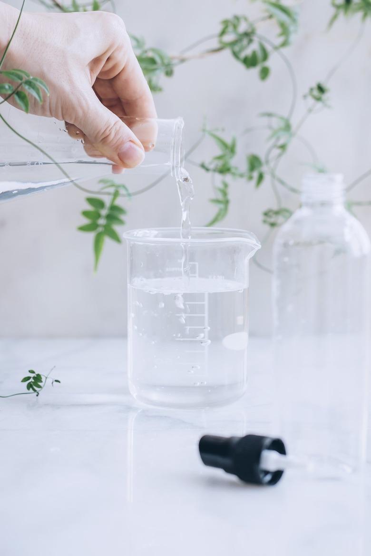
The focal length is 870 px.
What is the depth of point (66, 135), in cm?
43.2
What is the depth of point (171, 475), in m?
0.369
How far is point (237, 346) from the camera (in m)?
0.439
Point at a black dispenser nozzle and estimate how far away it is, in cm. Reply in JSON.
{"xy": [242, 456], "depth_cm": 35.3}
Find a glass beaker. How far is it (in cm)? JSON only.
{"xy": [189, 316], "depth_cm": 43.2}
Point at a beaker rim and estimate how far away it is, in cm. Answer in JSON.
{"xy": [195, 237], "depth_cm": 47.1}
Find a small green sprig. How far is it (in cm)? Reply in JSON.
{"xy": [104, 217], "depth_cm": 55.9}
